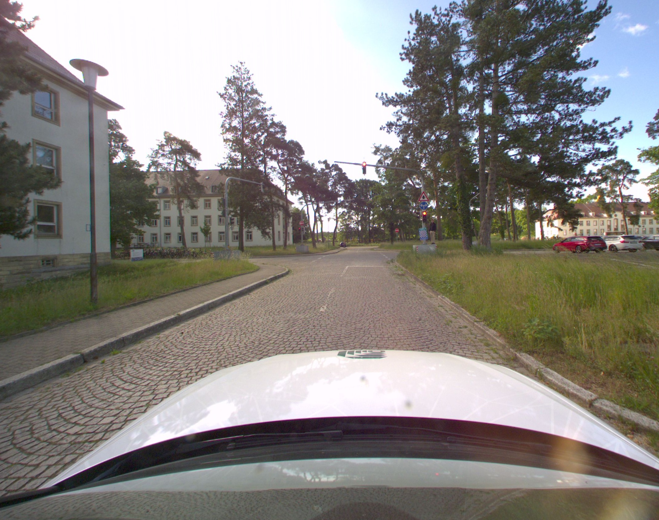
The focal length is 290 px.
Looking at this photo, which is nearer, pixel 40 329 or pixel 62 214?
pixel 40 329

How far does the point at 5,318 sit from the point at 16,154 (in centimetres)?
575

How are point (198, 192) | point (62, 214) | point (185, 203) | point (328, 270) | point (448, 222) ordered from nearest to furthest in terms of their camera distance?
point (328, 270), point (62, 214), point (448, 222), point (198, 192), point (185, 203)

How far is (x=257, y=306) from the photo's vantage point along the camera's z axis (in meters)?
7.69

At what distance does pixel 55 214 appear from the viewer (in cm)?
1977

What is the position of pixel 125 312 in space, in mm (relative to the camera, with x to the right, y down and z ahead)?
(-4373, 1112, 6912)

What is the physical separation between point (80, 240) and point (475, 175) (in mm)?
29297

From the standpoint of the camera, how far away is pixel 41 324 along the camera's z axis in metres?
5.80

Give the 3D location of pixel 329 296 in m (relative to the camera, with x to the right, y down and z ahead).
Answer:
(0.04, 0.96, 8.05)

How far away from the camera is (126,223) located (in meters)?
36.3

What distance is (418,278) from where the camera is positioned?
11334 mm

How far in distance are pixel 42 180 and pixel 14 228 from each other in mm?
2976

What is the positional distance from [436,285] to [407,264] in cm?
651

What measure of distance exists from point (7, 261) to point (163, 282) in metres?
13.5

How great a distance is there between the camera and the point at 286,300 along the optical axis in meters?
8.05

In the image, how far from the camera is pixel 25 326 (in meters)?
5.72

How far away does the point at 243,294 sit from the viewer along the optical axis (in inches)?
392

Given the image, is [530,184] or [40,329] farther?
[530,184]

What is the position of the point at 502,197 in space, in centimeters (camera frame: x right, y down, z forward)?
(4223, -1510, 6626)

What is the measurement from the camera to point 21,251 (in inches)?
706

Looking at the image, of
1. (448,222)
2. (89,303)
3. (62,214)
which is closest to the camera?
(89,303)

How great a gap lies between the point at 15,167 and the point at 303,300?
793 cm

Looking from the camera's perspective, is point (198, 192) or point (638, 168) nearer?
point (198, 192)
